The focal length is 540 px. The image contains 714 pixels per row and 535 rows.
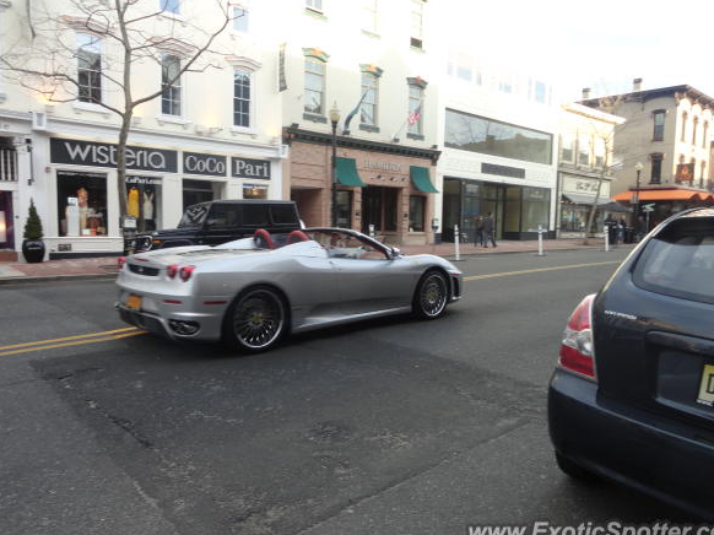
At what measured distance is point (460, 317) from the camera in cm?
764

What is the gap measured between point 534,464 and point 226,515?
1.79 metres

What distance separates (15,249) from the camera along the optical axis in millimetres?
16376

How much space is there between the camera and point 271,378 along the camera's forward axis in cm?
479

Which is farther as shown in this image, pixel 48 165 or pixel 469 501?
pixel 48 165

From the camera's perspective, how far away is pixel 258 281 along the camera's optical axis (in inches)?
218

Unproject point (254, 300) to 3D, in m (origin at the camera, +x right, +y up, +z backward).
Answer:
(-1.06, -0.34, -5.60)

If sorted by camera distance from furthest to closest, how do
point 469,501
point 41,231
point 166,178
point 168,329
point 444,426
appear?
point 166,178 > point 41,231 > point 168,329 > point 444,426 > point 469,501

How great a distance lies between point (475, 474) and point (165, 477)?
176cm

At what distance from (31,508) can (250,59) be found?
20218 mm

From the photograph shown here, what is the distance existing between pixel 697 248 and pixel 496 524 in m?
1.65

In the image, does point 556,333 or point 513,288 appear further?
point 513,288

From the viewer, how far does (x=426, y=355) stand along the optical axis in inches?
220

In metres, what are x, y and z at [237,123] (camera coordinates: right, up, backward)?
(-4.57, 5.51, -20.80)

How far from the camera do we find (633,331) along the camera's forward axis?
2412 mm

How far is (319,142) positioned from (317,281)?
58.1 ft

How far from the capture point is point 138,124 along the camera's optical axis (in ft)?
59.5

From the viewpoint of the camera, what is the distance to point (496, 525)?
8.52ft

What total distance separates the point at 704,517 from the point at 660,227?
1383 mm

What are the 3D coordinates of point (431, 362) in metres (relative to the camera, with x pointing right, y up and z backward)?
(0.74, -0.94, -5.32)

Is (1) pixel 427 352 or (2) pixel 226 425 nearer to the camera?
(2) pixel 226 425

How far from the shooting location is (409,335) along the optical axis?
647cm

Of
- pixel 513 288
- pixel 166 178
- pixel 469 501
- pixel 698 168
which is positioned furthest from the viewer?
pixel 698 168
